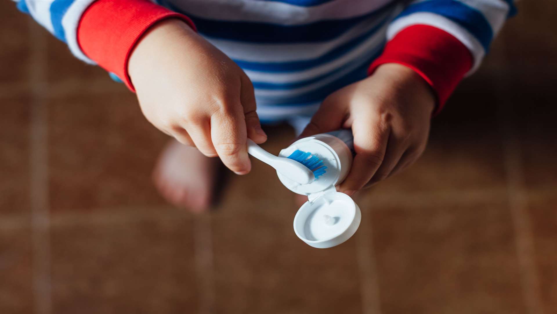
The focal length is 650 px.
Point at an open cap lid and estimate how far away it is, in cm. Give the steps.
Pixel: (327, 218)
Edges: (294, 231), (358, 206)
Size in pixels = √((358 − 294)² + (231 − 206)²) = 69 px
Physical size ≈ 4.3 cm
Depth = focal length × physical size ÷ size in pixels = 650 × 4.3 ÷ 69 = 40.5 cm
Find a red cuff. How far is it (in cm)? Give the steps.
Pixel: (429, 57)
Edges: (389, 42), (466, 73)
Size in pixels = √((466 − 389)² + (73 − 42)²) = 83 px
Physical size ≈ 6.1 cm
Depth = focal length × physical size ÷ size in pixels = 650 × 6.1 ÷ 83 = 47.8 cm
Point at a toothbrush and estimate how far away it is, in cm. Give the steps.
Pixel: (282, 164)
Edges: (247, 146), (313, 180)
Size in pixels = √((313 − 247)² + (180 − 146)²) = 74 px
Physical size ≈ 4.5 cm
Depth = focal length × physical size ÷ size in pixels = 650 × 4.5 ÷ 74 = 39.5 cm
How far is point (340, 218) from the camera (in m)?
0.41
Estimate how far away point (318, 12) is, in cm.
49.2
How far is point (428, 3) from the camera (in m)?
0.49
